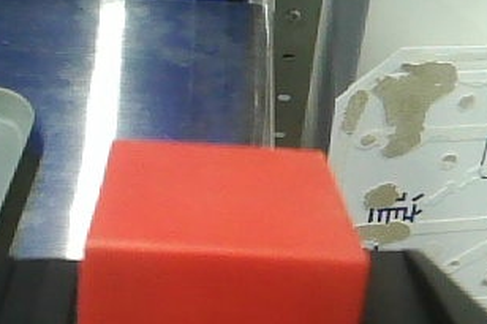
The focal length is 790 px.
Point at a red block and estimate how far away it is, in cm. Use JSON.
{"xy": [222, 313], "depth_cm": 9.1}
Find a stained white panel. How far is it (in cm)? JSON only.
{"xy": [476, 154], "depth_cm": 90.5}
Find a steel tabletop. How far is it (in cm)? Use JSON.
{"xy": [98, 59], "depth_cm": 51.7}
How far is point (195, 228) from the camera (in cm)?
9.3
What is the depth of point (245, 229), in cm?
9.4
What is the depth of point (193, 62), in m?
0.518
